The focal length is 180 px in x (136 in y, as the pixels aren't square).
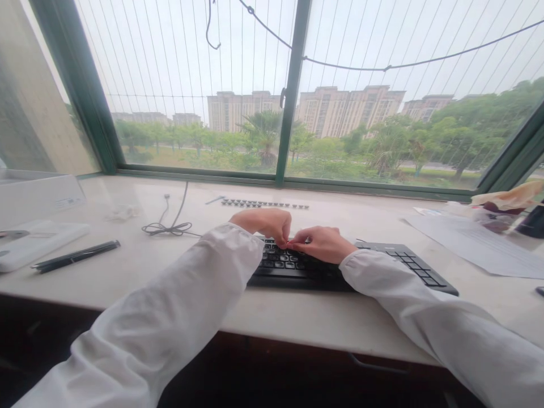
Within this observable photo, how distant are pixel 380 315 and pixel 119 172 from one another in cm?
130.5

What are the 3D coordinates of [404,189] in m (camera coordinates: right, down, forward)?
(0.645, -0.092, 0.871)

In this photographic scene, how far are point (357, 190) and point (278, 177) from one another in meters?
0.41

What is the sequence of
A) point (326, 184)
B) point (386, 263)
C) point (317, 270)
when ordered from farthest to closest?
point (326, 184) → point (317, 270) → point (386, 263)

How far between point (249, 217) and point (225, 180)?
2.328 ft

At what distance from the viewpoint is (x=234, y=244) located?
22.1 cm

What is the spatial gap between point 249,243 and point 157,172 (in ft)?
3.17

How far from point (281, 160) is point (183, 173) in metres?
0.54

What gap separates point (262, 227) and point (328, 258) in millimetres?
127

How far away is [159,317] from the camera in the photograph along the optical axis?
0.566ft

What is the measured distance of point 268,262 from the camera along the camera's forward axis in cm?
31.7

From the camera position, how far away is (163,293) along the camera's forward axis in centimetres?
18.7

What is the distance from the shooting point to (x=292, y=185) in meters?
0.88

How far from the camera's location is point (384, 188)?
34.08 inches

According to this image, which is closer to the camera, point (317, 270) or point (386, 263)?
point (386, 263)

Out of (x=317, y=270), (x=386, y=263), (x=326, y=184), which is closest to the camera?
(x=386, y=263)

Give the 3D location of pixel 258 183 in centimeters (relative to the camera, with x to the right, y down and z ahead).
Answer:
(-6.9, -14.3, 90.9)

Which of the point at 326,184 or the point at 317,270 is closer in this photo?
the point at 317,270

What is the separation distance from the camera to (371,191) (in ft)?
2.90

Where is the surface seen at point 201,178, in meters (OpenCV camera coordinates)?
(-0.374, -0.178, 0.919)

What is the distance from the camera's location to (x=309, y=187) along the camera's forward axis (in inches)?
34.87

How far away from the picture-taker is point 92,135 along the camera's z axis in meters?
0.84
